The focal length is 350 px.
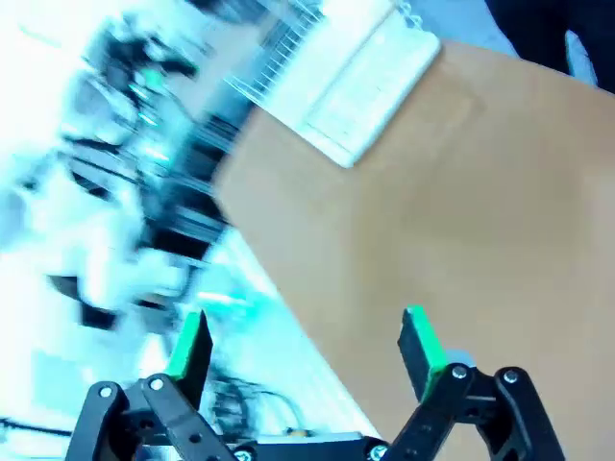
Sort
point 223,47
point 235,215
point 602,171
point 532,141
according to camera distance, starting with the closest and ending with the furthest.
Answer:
point 602,171 → point 532,141 → point 235,215 → point 223,47

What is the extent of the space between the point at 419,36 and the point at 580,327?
1.923 ft

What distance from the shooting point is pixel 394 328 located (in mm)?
491

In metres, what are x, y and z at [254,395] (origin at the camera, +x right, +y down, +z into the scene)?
(-0.125, 0.366, 0.744)

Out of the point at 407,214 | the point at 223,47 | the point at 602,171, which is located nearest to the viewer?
the point at 602,171

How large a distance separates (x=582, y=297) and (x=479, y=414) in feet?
1.14

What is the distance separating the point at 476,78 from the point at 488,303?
1.237ft

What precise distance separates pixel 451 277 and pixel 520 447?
1.338ft

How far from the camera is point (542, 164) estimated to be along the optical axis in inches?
15.39

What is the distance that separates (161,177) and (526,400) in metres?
1.94

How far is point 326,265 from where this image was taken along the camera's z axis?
63.0 cm

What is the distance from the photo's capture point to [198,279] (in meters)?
0.85

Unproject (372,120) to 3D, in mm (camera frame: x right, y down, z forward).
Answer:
(121, -221, 626)

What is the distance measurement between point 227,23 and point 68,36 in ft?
4.28

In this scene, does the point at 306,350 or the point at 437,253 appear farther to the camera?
the point at 306,350

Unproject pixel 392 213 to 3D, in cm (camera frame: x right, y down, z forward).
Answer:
(13.8, -3.9, 55.6)

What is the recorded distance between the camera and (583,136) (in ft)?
1.15

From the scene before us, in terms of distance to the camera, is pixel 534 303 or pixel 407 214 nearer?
pixel 534 303

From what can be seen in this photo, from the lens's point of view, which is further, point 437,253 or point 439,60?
point 439,60

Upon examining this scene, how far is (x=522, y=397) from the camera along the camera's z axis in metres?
0.08

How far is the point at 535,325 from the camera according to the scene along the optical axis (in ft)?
1.13

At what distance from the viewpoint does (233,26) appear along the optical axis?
6.438 feet

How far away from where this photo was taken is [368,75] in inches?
26.41
